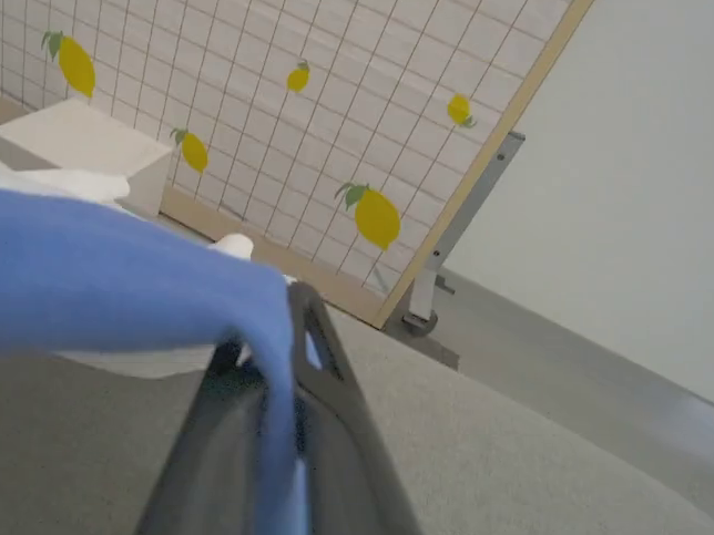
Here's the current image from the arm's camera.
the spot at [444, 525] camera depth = 32.3 cm
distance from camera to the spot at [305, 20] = 76.6 cm
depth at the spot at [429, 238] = 89.6 cm
